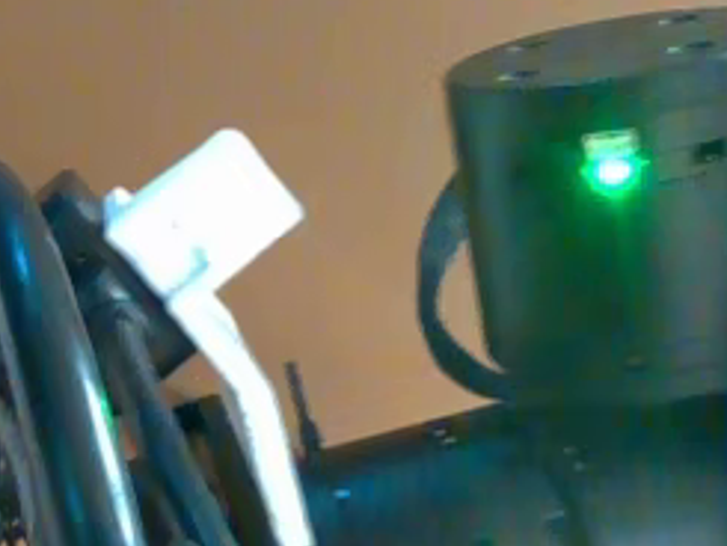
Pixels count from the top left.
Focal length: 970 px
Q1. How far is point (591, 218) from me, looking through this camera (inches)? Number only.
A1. 7.4

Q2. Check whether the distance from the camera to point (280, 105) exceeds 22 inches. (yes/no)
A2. yes

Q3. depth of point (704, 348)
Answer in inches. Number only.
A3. 7.7

